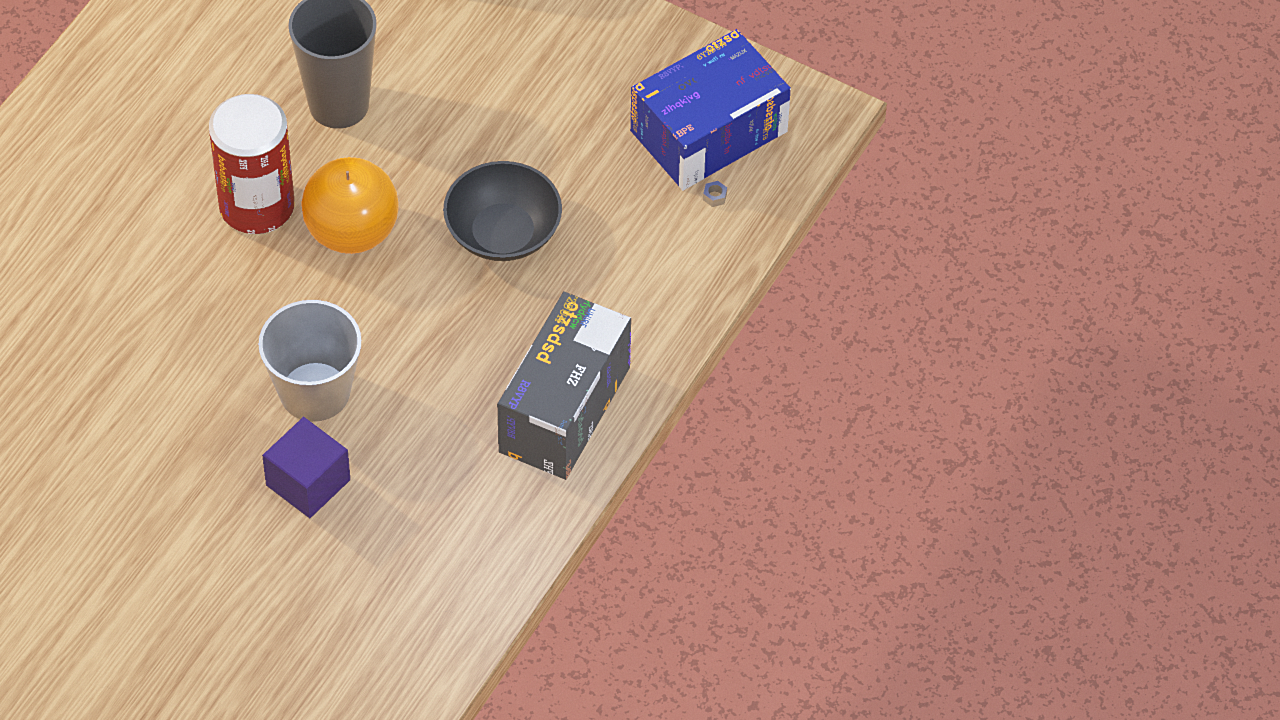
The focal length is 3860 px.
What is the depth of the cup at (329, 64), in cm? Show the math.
Real span ≈ 6.4 cm
Endpoints: (298, 64), (372, 64)
Span in pixels = 372 − 298 = 74 px
Depth = focal length × real span ÷ span in pixels = 3860 × 6.4 ÷ 74 = 333.8 cm
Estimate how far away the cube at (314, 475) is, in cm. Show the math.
Real span ≈ 6.5 cm
Endpoints: (279, 439), (334, 495)
Span in pixels = √((334 − 279)² + (495 − 439)²) = 78 px
Depth = focal length × real span ÷ span in pixels = 3860 × 6.5 ÷ 78 = 321.7 cm
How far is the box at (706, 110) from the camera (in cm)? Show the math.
Real span ≈ 13.2 cm
Endpoints: (644, 145), (775, 72)
Span in pixels = √((775 − 644)² + (145 − 72)²) = 150 px
Depth = focal length × real span ÷ span in pixels = 3860 × 13.2 ÷ 150 = 339.7 cm
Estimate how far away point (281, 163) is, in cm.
328.7
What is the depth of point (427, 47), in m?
3.470
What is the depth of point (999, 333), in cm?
442.8
